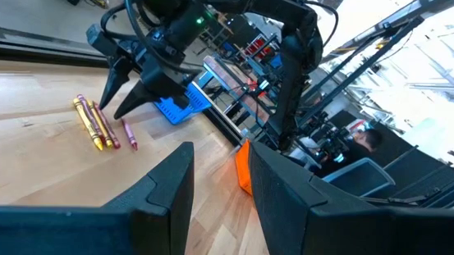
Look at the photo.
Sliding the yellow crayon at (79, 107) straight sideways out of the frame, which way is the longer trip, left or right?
right

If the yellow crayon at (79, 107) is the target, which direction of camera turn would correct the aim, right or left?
left

